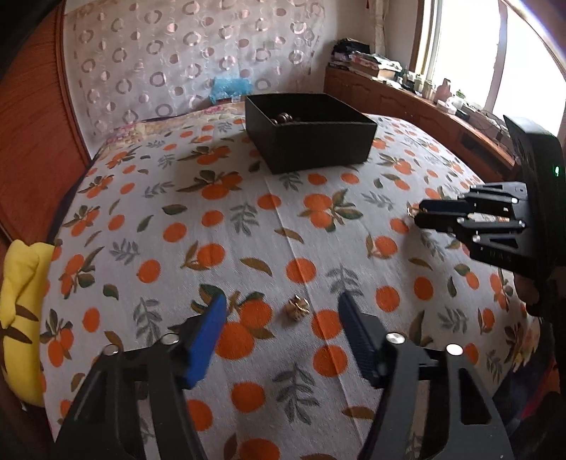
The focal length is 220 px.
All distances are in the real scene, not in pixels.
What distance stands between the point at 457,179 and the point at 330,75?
2.100 m

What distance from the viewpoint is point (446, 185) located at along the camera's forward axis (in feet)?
0.811

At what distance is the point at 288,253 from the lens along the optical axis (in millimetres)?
161

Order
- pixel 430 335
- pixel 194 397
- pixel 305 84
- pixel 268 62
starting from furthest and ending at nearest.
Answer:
1. pixel 305 84
2. pixel 268 62
3. pixel 430 335
4. pixel 194 397

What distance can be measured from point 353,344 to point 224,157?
233mm

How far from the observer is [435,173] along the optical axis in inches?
10.39

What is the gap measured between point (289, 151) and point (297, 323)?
15.8 centimetres

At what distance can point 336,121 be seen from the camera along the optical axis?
10.78 inches

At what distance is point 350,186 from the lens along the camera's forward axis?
217 mm

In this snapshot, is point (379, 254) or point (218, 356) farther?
point (379, 254)

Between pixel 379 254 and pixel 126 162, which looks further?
pixel 126 162

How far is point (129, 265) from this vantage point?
14.4cm

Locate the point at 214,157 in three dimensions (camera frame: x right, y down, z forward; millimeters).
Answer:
(-82, -99, 239)

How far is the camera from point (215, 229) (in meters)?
0.171

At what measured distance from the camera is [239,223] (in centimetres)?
17.6

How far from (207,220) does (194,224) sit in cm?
1.2

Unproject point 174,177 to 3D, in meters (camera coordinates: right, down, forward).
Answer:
(-0.120, -0.070, 0.214)
